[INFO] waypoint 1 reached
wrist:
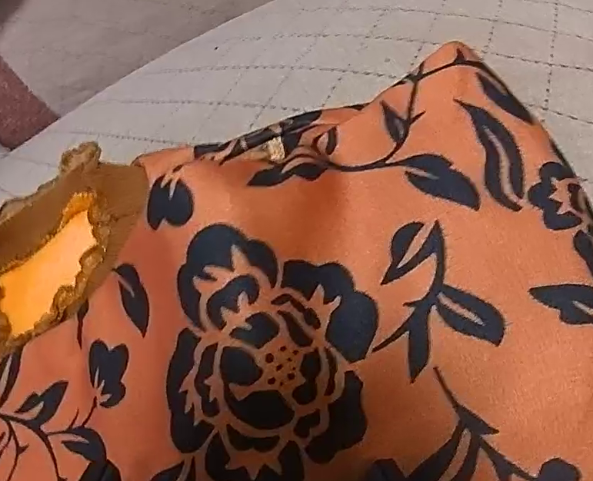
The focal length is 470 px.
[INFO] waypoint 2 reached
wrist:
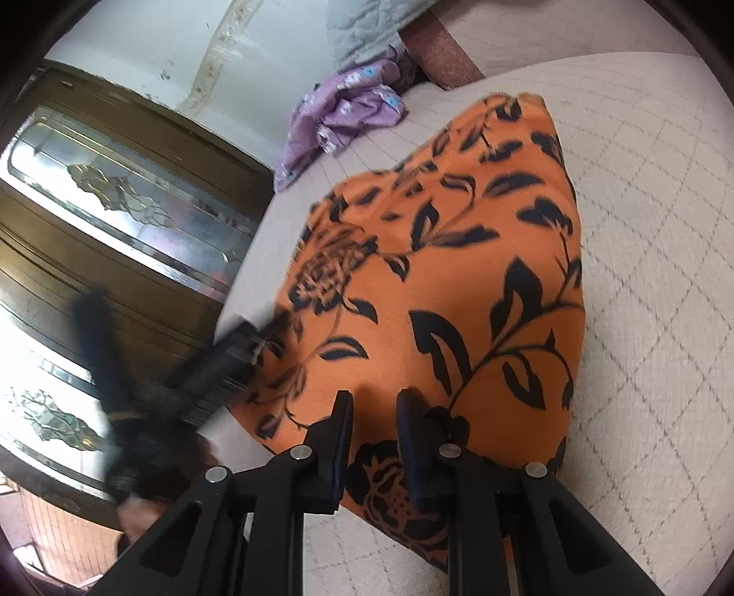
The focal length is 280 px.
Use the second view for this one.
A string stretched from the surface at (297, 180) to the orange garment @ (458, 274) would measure 59.3 cm.
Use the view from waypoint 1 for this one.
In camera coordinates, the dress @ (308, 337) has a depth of 12.8 cm.
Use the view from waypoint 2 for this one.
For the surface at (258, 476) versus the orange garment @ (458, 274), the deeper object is the orange garment @ (458, 274).
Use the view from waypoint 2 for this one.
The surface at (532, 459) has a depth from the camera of 8.1 cm.
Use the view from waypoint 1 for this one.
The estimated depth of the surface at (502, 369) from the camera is 11.2 cm.
